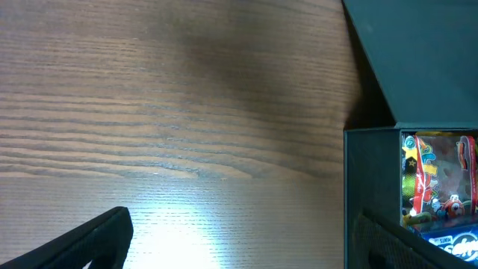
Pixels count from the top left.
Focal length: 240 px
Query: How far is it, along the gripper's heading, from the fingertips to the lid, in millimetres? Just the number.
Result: 230
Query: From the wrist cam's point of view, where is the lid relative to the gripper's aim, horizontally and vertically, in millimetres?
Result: 203 to the right, 56 up
